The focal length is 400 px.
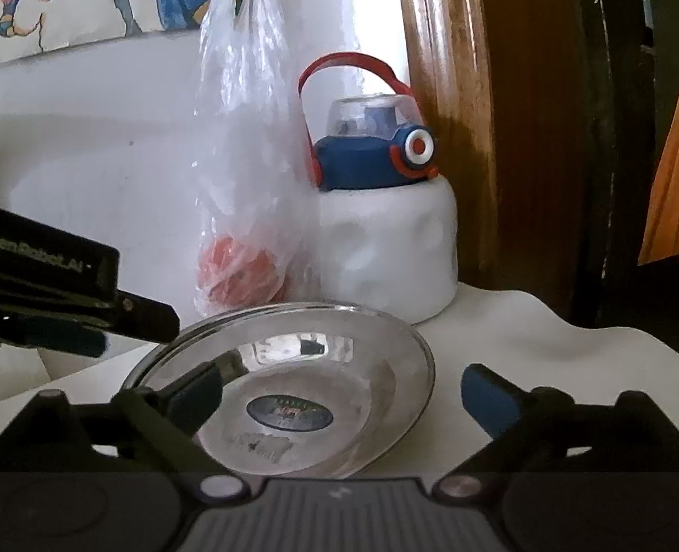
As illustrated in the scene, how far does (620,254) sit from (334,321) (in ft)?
1.491

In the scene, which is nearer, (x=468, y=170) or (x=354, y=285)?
(x=354, y=285)

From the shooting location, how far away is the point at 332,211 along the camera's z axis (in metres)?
0.252

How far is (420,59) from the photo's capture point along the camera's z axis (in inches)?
11.94

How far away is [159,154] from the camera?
10.97 inches

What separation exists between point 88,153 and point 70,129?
2.4 centimetres

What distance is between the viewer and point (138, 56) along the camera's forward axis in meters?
0.245

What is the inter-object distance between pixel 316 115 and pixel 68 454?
0.337m

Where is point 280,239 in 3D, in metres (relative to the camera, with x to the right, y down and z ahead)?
(-0.037, -0.023, 0.256)

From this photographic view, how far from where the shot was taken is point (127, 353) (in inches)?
11.34

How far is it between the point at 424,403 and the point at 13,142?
306mm

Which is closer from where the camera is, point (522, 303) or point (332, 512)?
point (332, 512)

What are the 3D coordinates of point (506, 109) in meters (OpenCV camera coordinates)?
(0.136, -0.136, 0.293)

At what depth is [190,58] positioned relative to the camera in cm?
27.0

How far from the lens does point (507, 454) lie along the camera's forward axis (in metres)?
0.064

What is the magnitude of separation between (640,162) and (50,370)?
27.27 inches

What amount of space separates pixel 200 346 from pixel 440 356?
0.493ft

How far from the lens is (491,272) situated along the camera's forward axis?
1.097ft

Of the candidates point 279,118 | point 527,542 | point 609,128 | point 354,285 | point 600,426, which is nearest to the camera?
point 527,542

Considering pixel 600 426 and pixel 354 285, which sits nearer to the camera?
pixel 600 426

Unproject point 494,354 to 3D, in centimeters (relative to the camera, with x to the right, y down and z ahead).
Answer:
(9.6, 4.9, 23.6)

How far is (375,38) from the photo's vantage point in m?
0.337

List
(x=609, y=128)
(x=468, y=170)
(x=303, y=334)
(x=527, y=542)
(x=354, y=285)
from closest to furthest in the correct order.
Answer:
(x=527, y=542)
(x=303, y=334)
(x=354, y=285)
(x=468, y=170)
(x=609, y=128)
